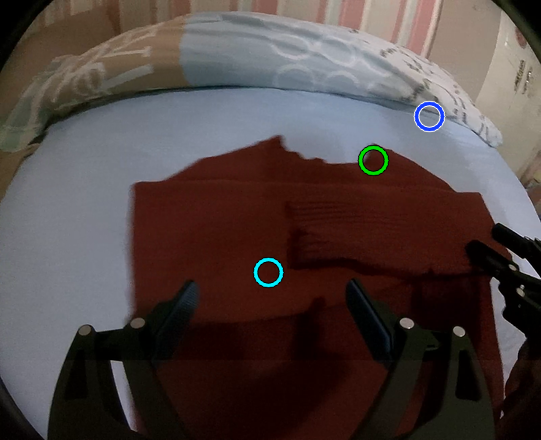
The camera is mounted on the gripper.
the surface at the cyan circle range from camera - 15.2 centimetres
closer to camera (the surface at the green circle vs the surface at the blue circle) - the surface at the green circle
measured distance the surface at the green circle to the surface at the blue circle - 37.9 centimetres
